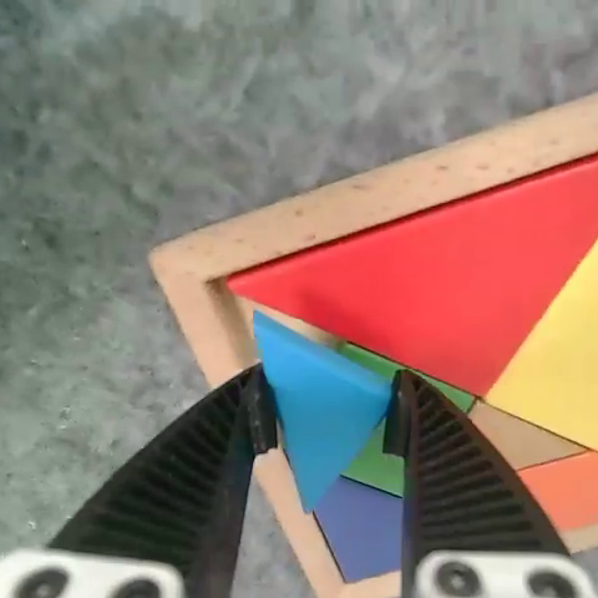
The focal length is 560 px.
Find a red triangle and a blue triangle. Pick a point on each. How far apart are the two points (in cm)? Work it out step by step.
Red triangle: pixel (440, 289), depth ≈ 12.7 cm
Blue triangle: pixel (332, 401), depth ≈ 11.6 cm
Offset in the image plane ≈ 3.4 cm
Depth offset = 12.7 − 11.6 = 1.1 cm
Total distance = √(offset in the image plane² + depth offset²) = √(3.4² + 1.1²) = 3.6 cm
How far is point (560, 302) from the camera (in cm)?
12.8
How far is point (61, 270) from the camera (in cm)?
12.9
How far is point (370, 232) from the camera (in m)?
0.122
